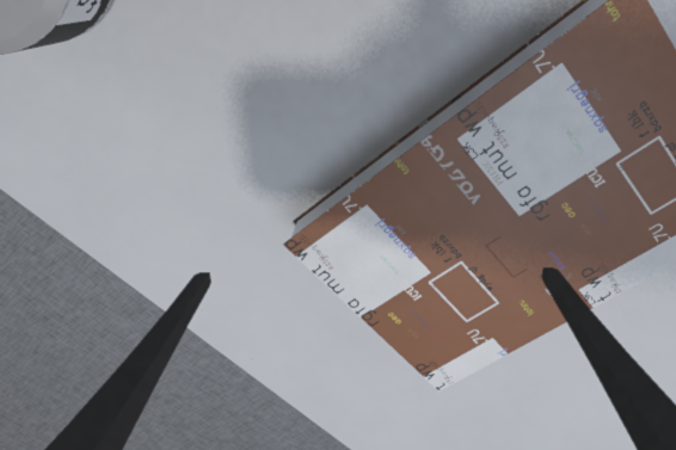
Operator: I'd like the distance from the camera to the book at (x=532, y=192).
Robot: 7.4 inches
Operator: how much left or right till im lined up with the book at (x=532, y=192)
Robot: Right by 2.6 inches
